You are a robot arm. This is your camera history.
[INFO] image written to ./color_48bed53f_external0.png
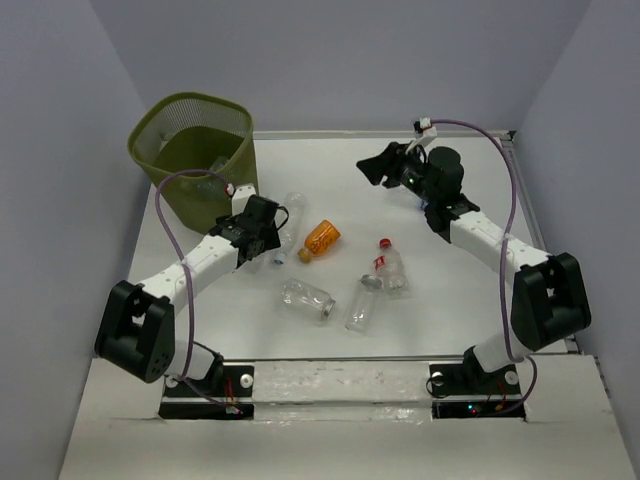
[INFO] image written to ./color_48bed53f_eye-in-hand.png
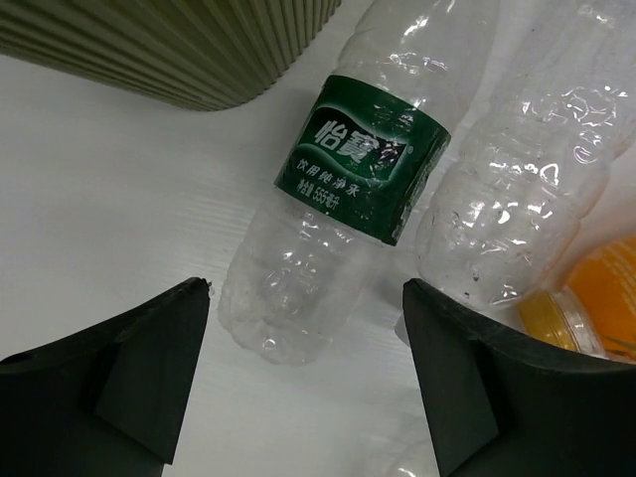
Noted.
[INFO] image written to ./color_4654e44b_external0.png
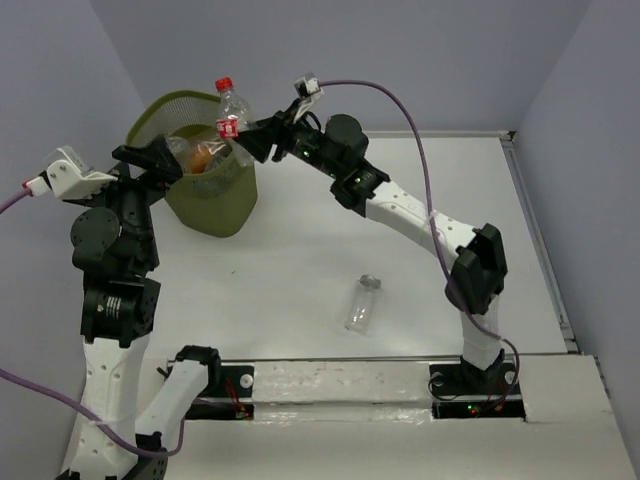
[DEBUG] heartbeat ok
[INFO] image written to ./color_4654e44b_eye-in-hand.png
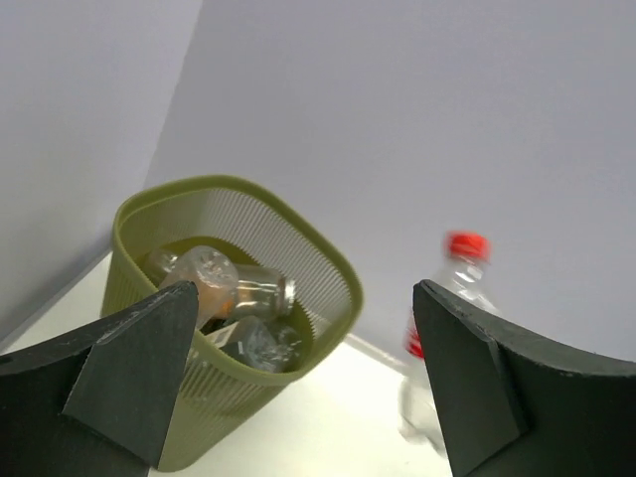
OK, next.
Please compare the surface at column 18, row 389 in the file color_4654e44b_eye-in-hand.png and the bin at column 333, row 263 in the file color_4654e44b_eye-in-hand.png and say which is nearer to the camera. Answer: the surface at column 18, row 389 in the file color_4654e44b_eye-in-hand.png
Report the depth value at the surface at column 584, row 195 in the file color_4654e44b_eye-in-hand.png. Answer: Somewhere near 0.608 m.
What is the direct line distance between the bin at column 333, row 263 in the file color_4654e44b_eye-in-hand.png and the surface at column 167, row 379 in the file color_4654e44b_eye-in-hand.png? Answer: Estimated: 0.385 m.
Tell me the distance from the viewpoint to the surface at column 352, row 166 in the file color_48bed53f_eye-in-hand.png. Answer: 0.153 m or so.
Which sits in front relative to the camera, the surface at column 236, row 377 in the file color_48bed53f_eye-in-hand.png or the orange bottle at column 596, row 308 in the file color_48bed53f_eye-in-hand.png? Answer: Looks like the orange bottle at column 596, row 308 in the file color_48bed53f_eye-in-hand.png.
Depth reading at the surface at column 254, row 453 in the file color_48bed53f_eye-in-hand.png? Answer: About 0.244 m from the camera.
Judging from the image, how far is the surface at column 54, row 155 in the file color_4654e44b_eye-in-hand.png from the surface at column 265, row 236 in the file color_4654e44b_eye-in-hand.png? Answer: ~0.260 m
